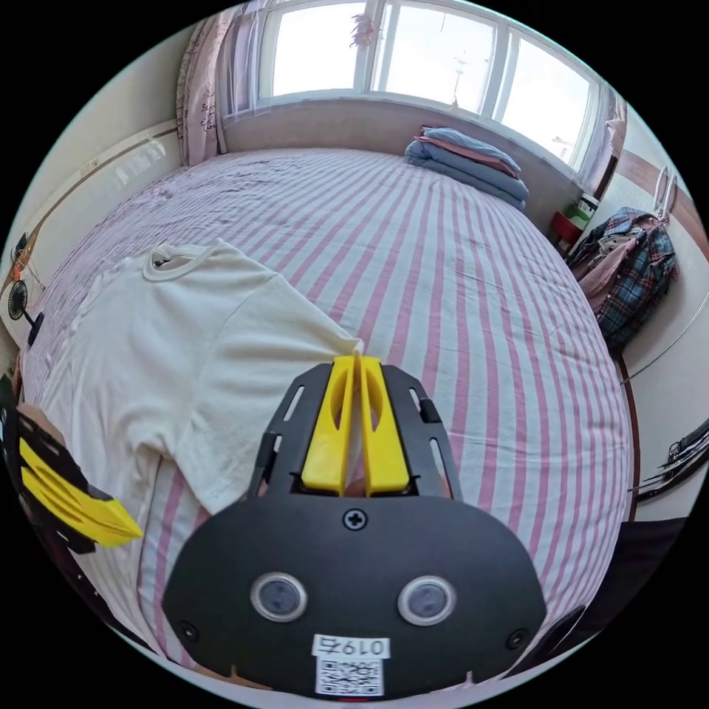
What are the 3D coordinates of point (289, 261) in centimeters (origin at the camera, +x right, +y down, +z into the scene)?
(-9.5, -14.1, 27.5)

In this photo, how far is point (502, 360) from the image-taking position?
0.698 feet

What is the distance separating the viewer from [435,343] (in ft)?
0.717

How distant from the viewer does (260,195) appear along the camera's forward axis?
420mm

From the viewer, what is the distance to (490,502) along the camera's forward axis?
0.136 meters

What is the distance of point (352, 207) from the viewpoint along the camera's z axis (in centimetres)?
38.7

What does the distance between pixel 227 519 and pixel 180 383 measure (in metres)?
0.195

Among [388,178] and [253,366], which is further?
[388,178]

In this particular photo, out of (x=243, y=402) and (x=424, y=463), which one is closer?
(x=424, y=463)

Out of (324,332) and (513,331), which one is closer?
(324,332)

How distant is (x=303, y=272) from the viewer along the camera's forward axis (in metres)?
0.264

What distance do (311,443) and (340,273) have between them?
24.3 cm

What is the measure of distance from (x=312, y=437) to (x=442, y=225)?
48.9 cm

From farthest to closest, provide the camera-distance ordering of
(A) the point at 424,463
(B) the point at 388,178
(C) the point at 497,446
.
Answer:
(B) the point at 388,178, (C) the point at 497,446, (A) the point at 424,463

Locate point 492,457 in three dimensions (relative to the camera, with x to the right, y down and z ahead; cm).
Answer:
(13.0, 9.2, 15.7)

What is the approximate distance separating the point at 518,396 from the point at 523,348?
80 millimetres

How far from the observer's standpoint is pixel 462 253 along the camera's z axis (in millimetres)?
325

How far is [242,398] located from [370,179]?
0.708 meters

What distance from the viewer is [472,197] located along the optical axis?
52.5 centimetres

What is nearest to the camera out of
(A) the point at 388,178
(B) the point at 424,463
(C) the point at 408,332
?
(B) the point at 424,463

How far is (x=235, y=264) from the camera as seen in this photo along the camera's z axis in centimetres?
25.5

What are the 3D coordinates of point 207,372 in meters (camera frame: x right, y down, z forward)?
(-0.148, 0.014, 0.176)

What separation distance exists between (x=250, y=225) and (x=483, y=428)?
0.497m
